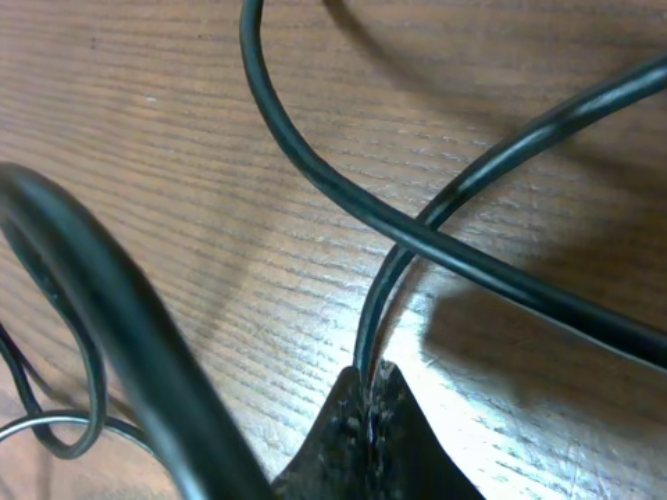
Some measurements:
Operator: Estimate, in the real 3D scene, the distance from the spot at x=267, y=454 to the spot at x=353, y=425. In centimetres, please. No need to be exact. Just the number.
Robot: 8
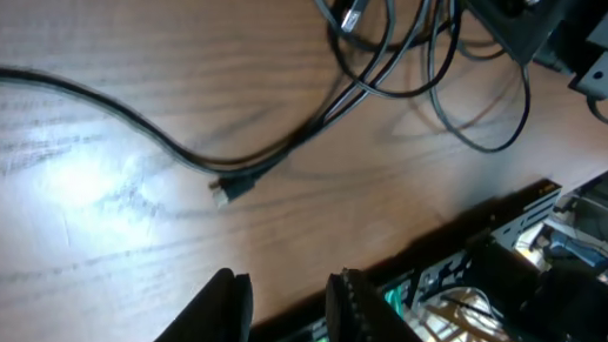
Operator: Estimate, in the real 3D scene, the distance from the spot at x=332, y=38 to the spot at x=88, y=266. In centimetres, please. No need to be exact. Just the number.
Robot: 19
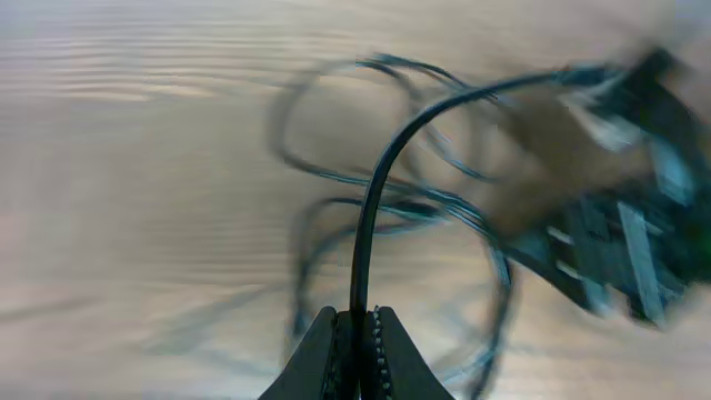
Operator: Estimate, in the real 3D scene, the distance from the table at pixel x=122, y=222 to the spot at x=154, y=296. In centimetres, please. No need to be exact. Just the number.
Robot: 7
